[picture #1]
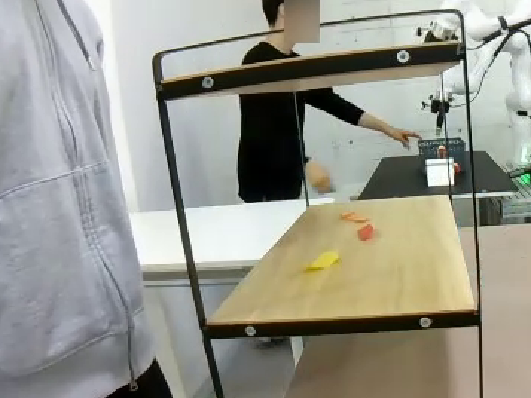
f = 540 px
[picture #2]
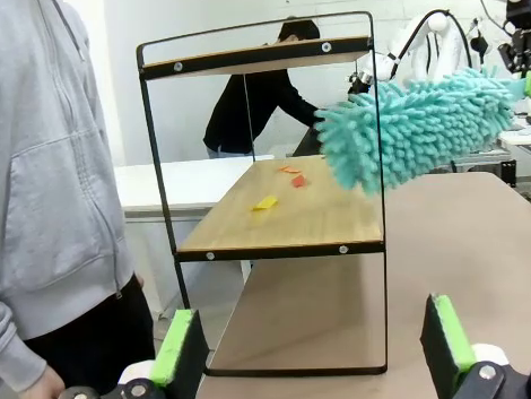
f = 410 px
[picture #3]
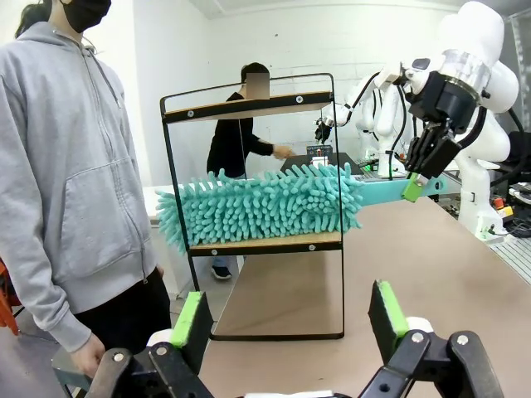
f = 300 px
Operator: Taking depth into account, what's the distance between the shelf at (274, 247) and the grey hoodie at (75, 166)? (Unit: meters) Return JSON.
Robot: {"estimate_m": 0.386}
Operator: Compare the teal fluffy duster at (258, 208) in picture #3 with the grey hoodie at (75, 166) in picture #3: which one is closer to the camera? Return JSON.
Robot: {"estimate": "teal fluffy duster"}
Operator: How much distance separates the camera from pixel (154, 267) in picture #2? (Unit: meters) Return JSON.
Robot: {"estimate_m": 1.947}
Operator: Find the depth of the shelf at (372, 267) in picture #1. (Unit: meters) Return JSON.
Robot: {"estimate_m": 0.460}
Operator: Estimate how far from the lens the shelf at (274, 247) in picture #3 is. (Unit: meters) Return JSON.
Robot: {"estimate_m": 0.372}
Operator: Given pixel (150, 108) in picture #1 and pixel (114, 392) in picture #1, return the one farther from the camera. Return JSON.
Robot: {"estimate": "pixel (150, 108) in picture #1"}
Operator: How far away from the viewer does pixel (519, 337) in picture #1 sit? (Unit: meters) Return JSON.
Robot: {"estimate_m": 0.594}
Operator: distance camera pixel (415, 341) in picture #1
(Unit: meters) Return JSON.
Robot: {"estimate_m": 0.640}
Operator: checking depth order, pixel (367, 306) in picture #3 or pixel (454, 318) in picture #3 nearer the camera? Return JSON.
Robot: {"estimate": "pixel (454, 318) in picture #3"}
